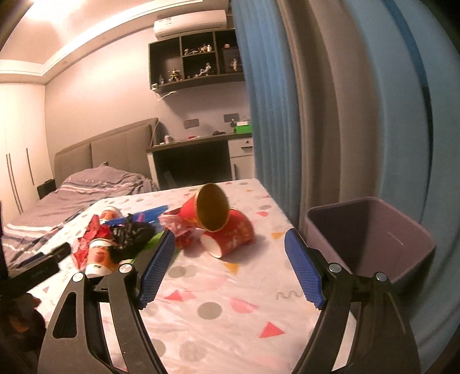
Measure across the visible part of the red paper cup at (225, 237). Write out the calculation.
Physical size: about 9.5 cm
Endpoints: (209, 253), (247, 218)
Apparent size = sqrt((247 - 209)^2 + (253 - 218)^2) = 52 px
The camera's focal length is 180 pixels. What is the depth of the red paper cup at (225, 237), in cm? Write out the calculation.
Distance = focal length * physical size / apparent size = 180 * 9.5 / 52 = 32.9 cm
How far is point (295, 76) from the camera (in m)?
0.486
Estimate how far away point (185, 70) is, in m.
1.467
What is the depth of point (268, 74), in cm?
74.1
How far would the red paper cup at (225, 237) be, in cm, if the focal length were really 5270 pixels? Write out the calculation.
Distance = focal length * physical size / apparent size = 5270 * 9.5 / 52 = 962.8 cm
